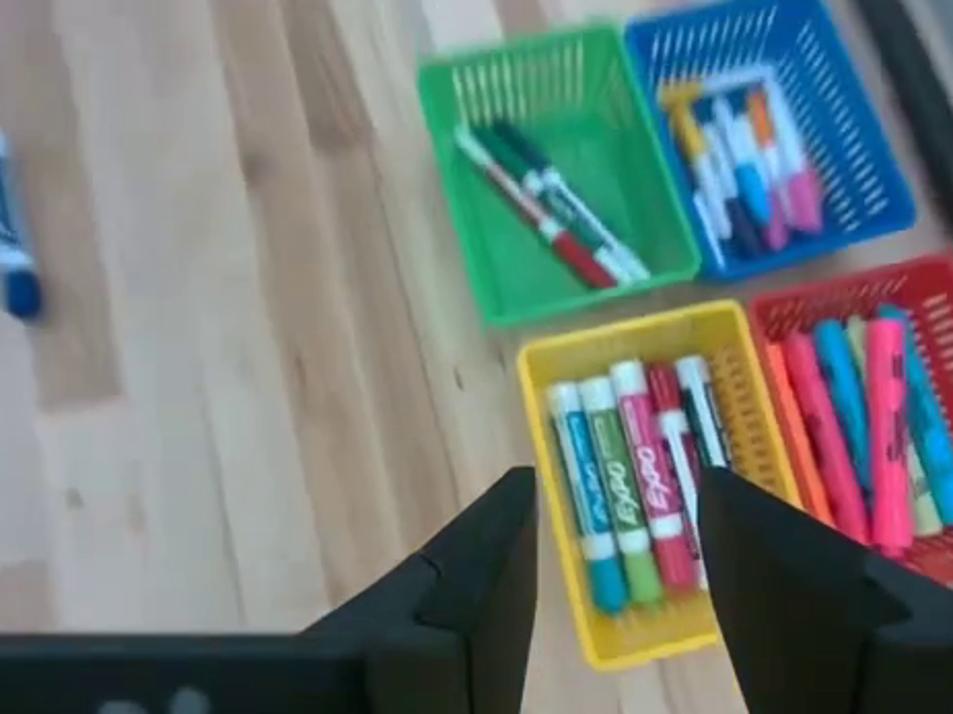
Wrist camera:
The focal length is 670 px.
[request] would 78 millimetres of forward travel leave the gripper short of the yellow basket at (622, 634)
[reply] Yes.
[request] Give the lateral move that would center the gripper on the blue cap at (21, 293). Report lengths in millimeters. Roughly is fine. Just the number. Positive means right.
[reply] -302
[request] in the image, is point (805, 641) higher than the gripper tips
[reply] No.
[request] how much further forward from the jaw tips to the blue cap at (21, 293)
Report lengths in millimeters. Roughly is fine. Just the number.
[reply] 258
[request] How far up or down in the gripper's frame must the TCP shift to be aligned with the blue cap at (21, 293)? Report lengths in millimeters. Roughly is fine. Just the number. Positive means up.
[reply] -30
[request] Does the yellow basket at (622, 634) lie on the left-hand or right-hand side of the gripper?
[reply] right
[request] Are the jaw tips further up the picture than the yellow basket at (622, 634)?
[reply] Yes.
